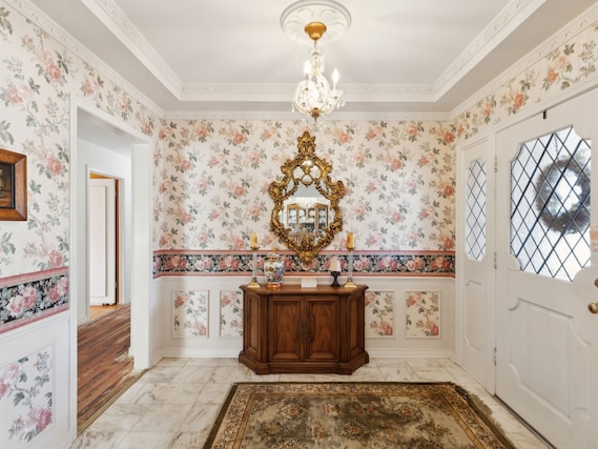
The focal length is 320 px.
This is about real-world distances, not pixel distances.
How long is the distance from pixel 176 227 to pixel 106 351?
1580mm

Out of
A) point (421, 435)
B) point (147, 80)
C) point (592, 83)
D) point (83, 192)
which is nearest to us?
point (592, 83)

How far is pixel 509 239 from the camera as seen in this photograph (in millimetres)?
2425

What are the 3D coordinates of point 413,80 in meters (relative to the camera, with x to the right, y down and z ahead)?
(1.06, -1.33, 2.94)

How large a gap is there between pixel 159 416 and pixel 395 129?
10.9ft

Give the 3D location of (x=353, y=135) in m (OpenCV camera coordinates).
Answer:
(0.58, -0.95, 3.36)

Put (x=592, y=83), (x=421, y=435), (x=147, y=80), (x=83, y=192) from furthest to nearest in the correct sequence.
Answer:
(x=83, y=192), (x=147, y=80), (x=421, y=435), (x=592, y=83)

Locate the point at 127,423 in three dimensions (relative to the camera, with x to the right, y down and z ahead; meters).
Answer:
(-1.20, 1.40, 2.24)

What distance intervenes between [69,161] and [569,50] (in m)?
3.13

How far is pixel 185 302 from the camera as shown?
340 cm

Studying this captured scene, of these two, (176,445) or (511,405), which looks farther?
(511,405)

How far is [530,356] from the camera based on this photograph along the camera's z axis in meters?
2.21

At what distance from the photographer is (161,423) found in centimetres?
224

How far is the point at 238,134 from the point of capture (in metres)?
3.37

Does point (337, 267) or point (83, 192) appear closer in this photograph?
point (337, 267)

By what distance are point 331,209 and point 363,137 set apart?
2.75ft

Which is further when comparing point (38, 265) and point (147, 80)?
point (147, 80)

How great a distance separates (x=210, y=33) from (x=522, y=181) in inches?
97.1

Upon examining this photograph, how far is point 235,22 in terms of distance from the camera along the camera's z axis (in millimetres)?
2102

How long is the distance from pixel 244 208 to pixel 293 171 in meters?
0.65

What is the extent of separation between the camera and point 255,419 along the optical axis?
7.49ft

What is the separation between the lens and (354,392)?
2626 mm

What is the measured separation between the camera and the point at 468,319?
3066 millimetres
